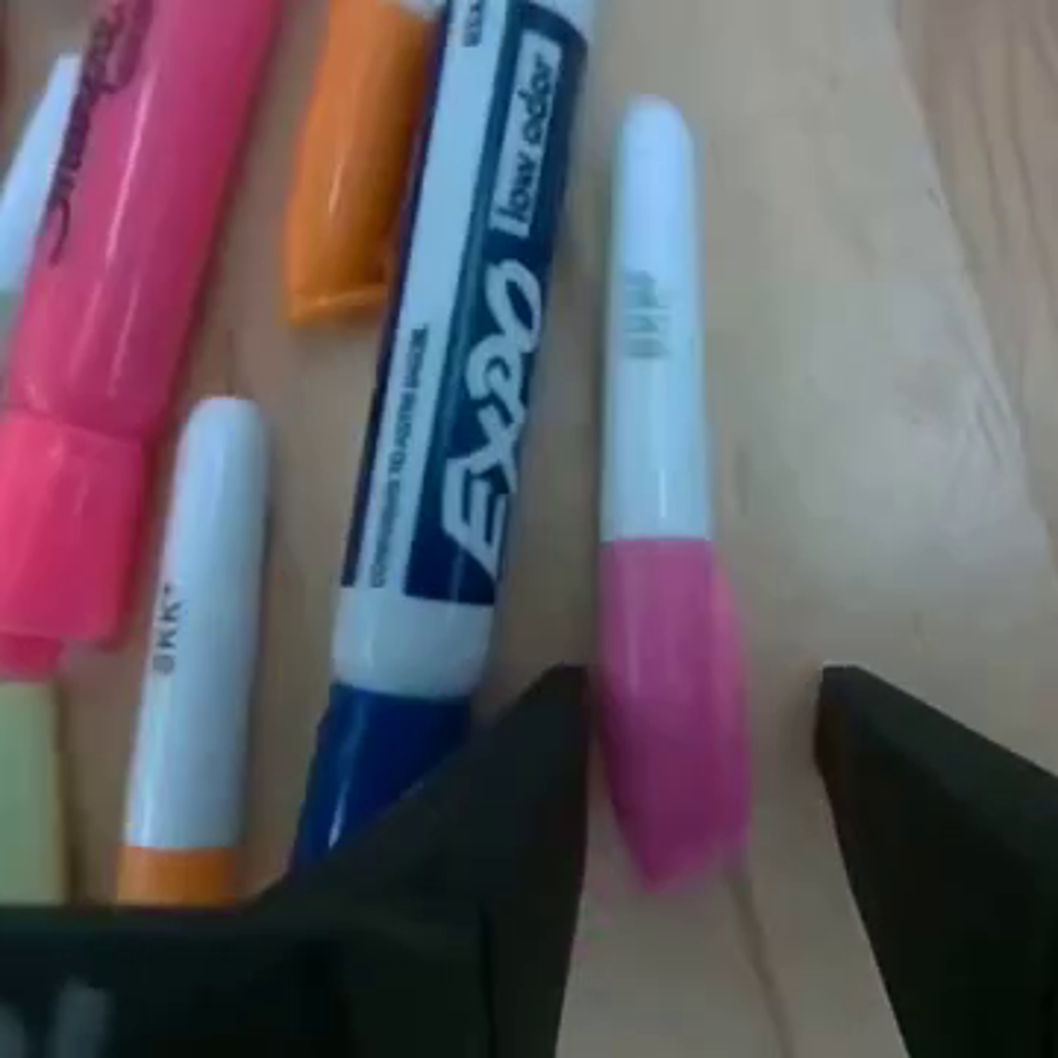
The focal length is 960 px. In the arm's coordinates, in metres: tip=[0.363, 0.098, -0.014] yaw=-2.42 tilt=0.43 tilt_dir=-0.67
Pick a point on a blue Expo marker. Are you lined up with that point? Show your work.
Blue Expo marker: at (442, 383)
Spot straight below the gripper: (707, 696)
Gap right in the picture ≈ -0.028 m
Gap up in the picture ≈ 0.034 m
Picture right, in the arm's axes = (cos(yaw), sin(yaw)) = (cos(-2.42), sin(-2.42)) = (-0.751, -0.661)
Picture up, in the arm's axes = (-sin(yaw), cos(yaw)) = (0.661, -0.751)
Move = gap right × picture right + gap up × picture up = -0.028 × (-0.751, -0.661) + 0.034 × (0.661, -0.751) = (0.044, -0.007) m
Goal = tip + move = (0.363, 0.098) + (0.044, -0.007) = (0.407, 0.091) m
Distance to move = √(0.044² + (-0.007)²) = 0.045 m
Lined up (within 0.02 m)? 0.045 ≥ 0.02, so no
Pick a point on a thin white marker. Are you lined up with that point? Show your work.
Thin white marker: at (656, 504)
Spot straight below the gripper: (707, 696)
Gap right in the picture ≈ -0.006 m
Gap up in the picture ≈ 0.021 m
Picture right, in the arm's axes = (cos(yaw), sin(yaw)) = (cos(-2.42), sin(-2.42)) = (-0.751, -0.661)
Picture up, in the arm's axes = (-sin(yaw), cos(yaw)) = (0.661, -0.751)
Move = gap right × picture right + gap up × picture up = -0.006 × (-0.751, -0.661) + 0.021 × (0.661, -0.751) = (0.018, -0.012) m
Goal = tip + move = (0.363, 0.098) + (0.018, -0.012) = (0.381, 0.086) m
Distance to move = √(0.018² + (-0.012)²) = 0.022 m
Lined up (within 0.02 m)? 0.022 ≥ 0.02, so no
